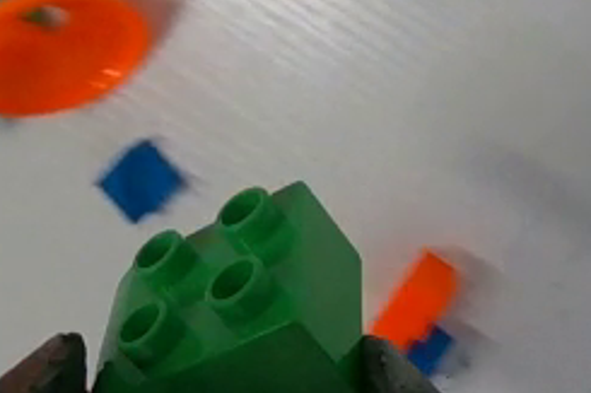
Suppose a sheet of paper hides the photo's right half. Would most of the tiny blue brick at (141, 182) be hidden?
No
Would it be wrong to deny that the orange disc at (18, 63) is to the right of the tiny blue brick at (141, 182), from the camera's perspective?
No
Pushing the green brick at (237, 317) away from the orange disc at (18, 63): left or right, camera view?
Right
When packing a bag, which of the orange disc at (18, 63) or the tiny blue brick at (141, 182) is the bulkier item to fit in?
The orange disc
